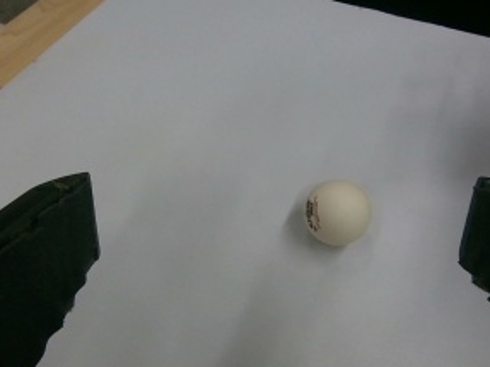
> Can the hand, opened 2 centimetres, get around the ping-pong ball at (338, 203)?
No.
